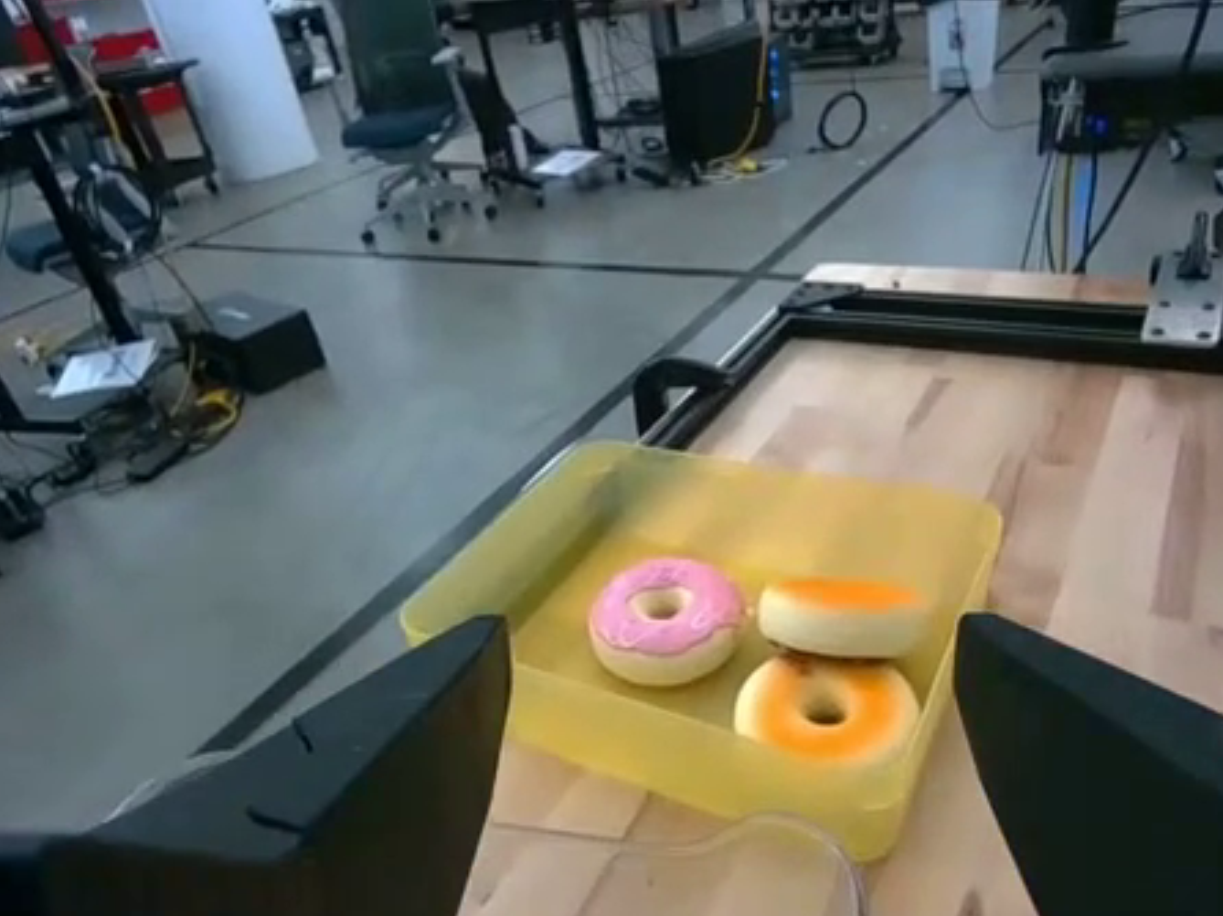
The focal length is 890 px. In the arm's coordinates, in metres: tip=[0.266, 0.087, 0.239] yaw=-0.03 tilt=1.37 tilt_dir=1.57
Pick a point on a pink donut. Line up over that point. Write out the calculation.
Pink donut: pixel (667, 610)
Where the gripper would land: below the picture
Offset right in the picture ≈ -0.042 m
Offset up in the picture ≈ 0.298 m
Picture right, in the arm's axes = (cos(yaw), sin(yaw)) = (cos(-0.03), sin(-0.03)) = (1.000, -0.030)
Picture up, in the arm's axes = (-sin(yaw), cos(yaw)) = (0.030, 1.000)
Move = offset right × picture right + offset up × picture up = -0.042 × (1.000, -0.030) + 0.298 × (0.030, 1.000) = (-0.033, 0.299) m
New position = tip + move = (0.266, 0.087) + (-0.033, 0.299) = (0.233, 0.386) m
Distance to move = √((-0.033)² + 0.299²) = 0.301 m
Lined up to begin with (within 0.02 m)? 0.301 ≥ 0.02, so no
